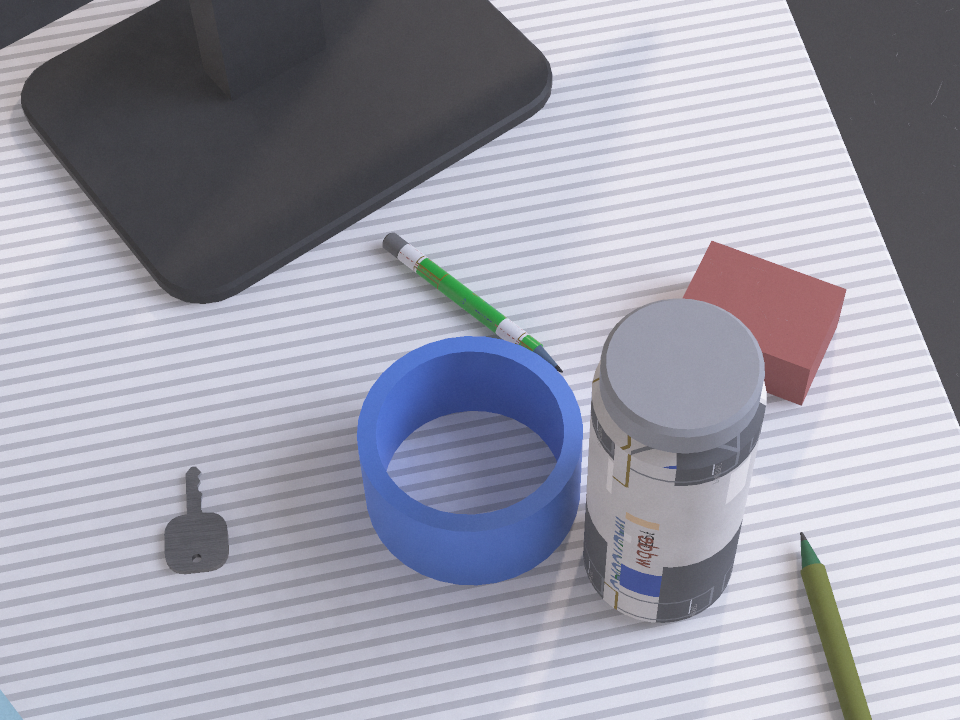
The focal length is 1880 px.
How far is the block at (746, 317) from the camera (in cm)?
80.4
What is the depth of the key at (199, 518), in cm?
79.5
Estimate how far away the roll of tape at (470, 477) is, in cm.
77.3
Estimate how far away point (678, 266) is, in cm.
85.9
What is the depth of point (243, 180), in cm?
87.9
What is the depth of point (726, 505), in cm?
68.7
